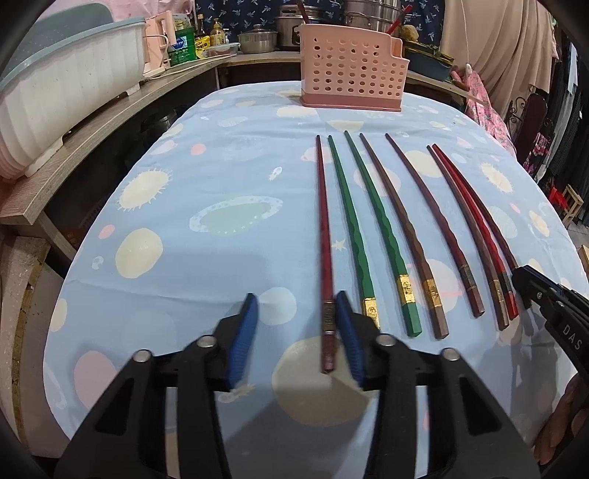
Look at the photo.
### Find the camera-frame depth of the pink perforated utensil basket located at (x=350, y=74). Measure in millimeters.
I'd say 283 millimeters.

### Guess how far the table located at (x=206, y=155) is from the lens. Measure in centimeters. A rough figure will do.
23 centimeters from the camera.

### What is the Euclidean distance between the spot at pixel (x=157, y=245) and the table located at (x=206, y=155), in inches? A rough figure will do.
Somewhere around 5 inches.

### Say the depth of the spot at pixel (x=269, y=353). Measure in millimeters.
110 millimeters, roughly.

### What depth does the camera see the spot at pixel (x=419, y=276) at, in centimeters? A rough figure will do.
14 centimeters from the camera.

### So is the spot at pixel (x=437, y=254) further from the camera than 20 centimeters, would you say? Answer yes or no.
No

